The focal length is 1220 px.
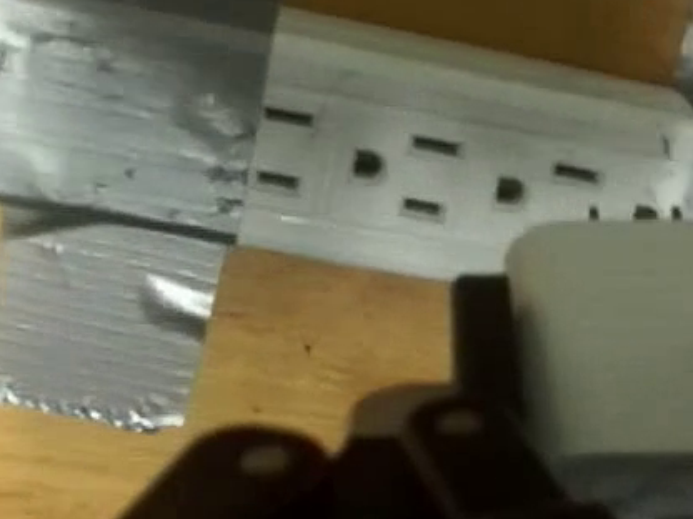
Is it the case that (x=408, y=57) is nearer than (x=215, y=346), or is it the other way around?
(x=408, y=57)

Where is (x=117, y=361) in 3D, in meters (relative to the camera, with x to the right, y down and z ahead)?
(-0.052, 0.024, 0.285)

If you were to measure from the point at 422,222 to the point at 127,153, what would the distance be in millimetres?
57

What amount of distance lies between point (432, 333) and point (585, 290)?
12.9 centimetres

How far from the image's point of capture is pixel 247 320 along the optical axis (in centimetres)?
28.2

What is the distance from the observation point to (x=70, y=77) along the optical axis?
230 millimetres

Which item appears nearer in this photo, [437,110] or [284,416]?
[437,110]

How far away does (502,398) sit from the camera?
0.139 m

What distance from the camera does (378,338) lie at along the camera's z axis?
28.4cm

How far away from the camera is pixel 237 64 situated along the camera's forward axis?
230 millimetres

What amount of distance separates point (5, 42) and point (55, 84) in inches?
0.43

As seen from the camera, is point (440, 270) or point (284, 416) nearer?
point (440, 270)

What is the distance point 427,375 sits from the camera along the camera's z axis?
287 millimetres

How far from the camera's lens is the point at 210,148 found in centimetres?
23.6

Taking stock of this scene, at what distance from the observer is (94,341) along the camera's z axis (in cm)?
28.2

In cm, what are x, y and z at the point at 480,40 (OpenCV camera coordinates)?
(2.8, -4.6, 25.6)

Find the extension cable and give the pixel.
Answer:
(470, 172)

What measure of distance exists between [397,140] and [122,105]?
5.1cm
